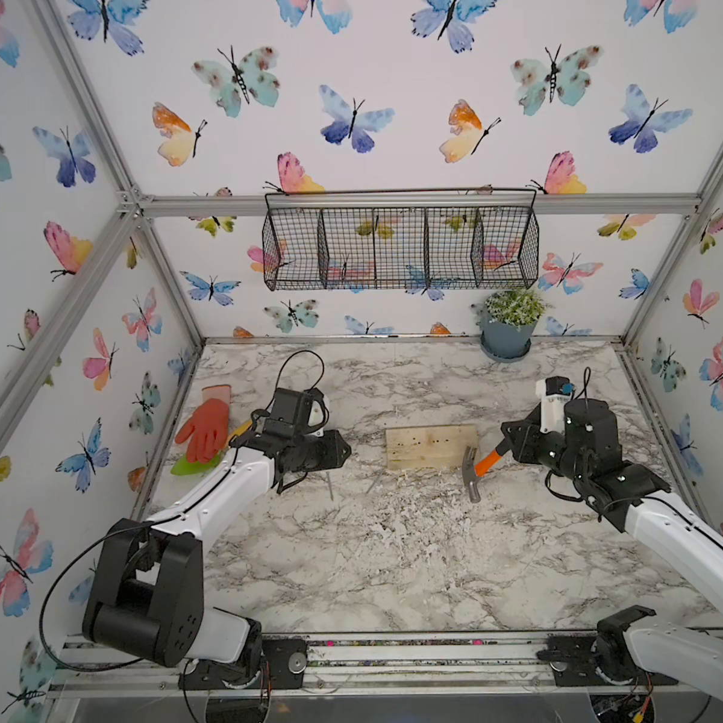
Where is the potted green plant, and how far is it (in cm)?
(512, 316), 109.1 cm
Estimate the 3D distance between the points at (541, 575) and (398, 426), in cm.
42.5
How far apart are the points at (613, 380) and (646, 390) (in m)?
0.115
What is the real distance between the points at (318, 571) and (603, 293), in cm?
95.6
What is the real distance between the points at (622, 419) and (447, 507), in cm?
48.3
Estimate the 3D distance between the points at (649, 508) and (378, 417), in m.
0.634
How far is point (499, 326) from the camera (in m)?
1.103
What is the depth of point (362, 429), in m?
1.057
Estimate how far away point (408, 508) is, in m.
0.931
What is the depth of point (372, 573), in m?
0.850
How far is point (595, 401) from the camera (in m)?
0.647
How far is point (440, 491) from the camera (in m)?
0.956
